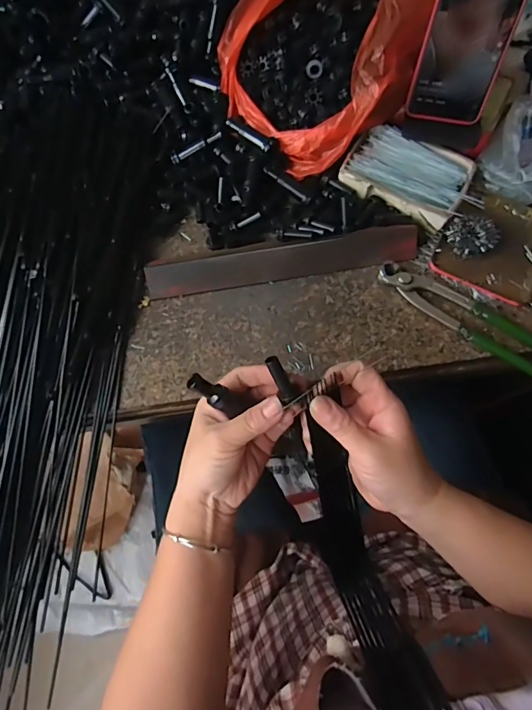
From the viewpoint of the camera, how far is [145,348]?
433 mm

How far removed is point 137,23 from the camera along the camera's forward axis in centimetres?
48.3

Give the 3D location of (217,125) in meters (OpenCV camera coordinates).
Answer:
(-0.058, -0.269, 0.469)

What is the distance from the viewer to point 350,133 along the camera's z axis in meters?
0.426

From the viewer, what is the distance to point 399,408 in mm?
321

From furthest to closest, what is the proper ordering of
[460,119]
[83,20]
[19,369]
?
1. [83,20]
2. [460,119]
3. [19,369]

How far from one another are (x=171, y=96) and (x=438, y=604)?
1.878ft

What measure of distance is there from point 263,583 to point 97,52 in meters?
0.644

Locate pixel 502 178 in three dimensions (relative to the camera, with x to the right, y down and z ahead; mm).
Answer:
(254, -194, 461)

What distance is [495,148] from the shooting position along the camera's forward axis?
0.465 meters

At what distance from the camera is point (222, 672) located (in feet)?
1.117

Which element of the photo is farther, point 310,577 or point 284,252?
point 310,577

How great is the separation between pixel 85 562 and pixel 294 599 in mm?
777

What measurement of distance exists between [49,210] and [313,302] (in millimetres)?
296

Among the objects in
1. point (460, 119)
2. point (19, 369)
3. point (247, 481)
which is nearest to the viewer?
point (247, 481)

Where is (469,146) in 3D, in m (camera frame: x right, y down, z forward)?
(0.218, -0.227, 0.454)

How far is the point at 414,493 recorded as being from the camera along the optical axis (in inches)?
12.48

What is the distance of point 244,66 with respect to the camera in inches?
17.94

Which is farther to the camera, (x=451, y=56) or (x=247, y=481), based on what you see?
(x=451, y=56)

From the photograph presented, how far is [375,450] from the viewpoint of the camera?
0.311 meters

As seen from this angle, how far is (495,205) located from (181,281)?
1.181 feet

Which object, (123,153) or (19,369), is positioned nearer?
(19,369)

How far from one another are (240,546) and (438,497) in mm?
269
